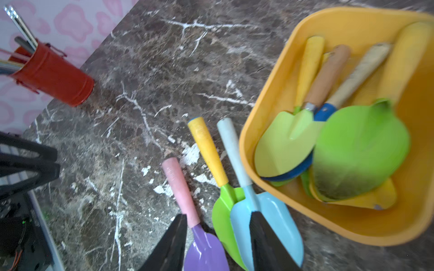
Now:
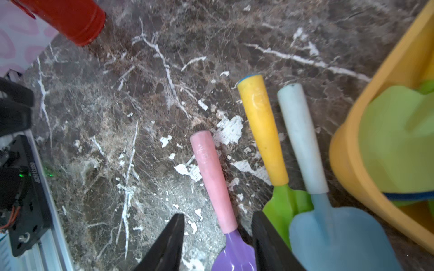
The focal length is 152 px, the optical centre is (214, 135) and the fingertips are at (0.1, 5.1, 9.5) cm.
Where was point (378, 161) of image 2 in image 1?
[272, 159]
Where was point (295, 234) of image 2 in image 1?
[234, 216]
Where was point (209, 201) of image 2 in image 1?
[180, 209]
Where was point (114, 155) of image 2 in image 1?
[106, 189]
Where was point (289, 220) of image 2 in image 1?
[231, 208]
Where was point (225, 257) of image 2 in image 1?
[194, 247]
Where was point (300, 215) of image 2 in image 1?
[237, 203]
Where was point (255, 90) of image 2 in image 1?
[197, 126]
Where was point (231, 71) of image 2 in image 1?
[189, 112]
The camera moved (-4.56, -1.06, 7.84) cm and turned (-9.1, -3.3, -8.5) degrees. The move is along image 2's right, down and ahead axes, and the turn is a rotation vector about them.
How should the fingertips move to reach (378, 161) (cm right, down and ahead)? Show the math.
Match in image 1: (272, 159)
Lens distortion: small
With the camera's turn undone = (272, 159) rotated by (9.1, 3.3, 8.5) degrees = (279, 144)
Parallax in x = 279 − 378 = -99 px
Pixels from centre = 279 − 214 = 65 px
Depth = (focal length × move right − pixels from centre × move ahead) / parallax = (152 × (-4.56) − 65 × 7.84) / (-99) = (-693.12 − 509.6) / (-99) = -1202.72 / (-99) = 12.1 cm
Right of the camera ≈ 13.1 cm
Down from the camera ≈ 1.9 cm
Offset = (right, down, depth) − fingertips = (13.1, 1.9, 12.1) − (0.1, 5.1, 9.5) = (13.0, -3.2, 2.6) cm
If I closed now, would that point be between the fingertips? no
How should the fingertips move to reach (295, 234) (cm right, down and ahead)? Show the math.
Match in image 1: (234, 216)
Lens distortion: small
With the camera's turn undone = (234, 216) rotated by (9.1, 3.3, 8.5) degrees = (232, 190)
Parallax in x = 232 − 295 = -63 px
Pixels from centre = 232 − 214 = 18 px
Depth = (focal length × move right − pixels from centre × move ahead) / parallax = (152 × (-4.56) − 18 × 7.84) / (-63) = (-693.12 − 141.12) / (-63) = -834.24 / (-63) = 13.2 cm
Right of the camera ≈ 7.0 cm
Down from the camera ≈ 8.0 cm
Offset = (right, down, depth) − fingertips = (7.0, 8.0, 13.2) − (0.1, 5.1, 9.5) = (6.9, 2.9, 3.7) cm
If I closed now, would that point be between the fingertips? no
